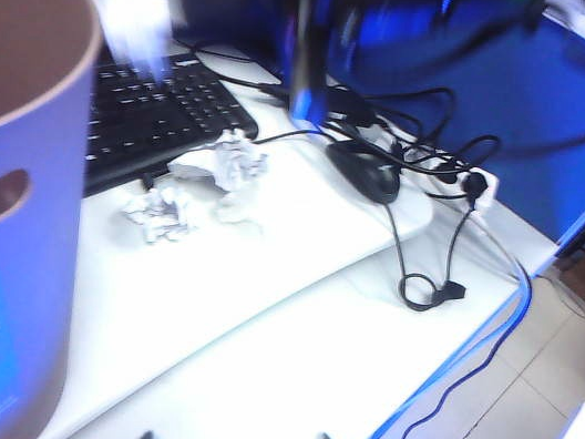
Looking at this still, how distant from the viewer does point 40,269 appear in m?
0.208

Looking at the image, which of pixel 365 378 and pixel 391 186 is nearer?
pixel 365 378

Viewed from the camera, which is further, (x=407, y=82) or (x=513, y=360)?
(x=513, y=360)

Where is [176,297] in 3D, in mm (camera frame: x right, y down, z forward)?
(-99, 67, 426)

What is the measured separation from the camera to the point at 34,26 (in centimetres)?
23.5

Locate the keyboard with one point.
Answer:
[149, 108]

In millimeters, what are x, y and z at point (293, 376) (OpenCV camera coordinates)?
(1, 146, 462)

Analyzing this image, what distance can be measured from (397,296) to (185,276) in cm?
25.2

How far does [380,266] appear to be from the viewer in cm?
59.8

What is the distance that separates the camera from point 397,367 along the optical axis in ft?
1.653

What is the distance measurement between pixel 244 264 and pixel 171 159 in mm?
146

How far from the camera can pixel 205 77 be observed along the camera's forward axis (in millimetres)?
628

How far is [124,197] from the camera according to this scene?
48.9 cm

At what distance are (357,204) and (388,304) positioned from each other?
4.66 inches

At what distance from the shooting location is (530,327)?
5.434ft

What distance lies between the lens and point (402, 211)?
0.596m

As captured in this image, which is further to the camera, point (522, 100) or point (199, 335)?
point (522, 100)

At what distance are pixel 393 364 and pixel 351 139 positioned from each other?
288mm
